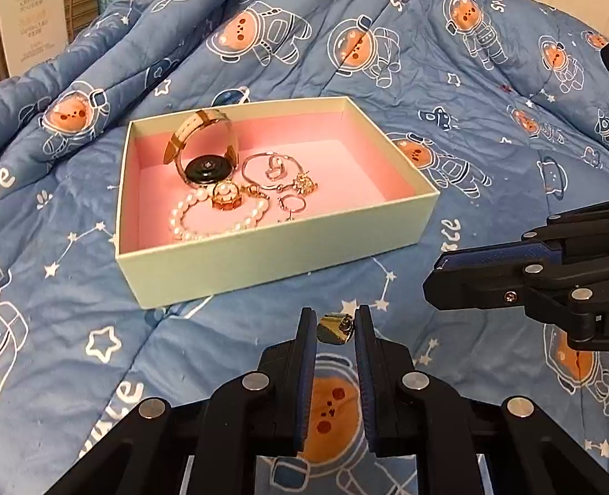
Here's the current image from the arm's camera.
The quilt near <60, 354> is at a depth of 15.0 cm.
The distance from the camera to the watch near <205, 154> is 28.7 cm.
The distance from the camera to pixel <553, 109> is 42.3 cm.
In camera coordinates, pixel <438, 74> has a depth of 40.3 cm.
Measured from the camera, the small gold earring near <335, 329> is 12.1 cm away.
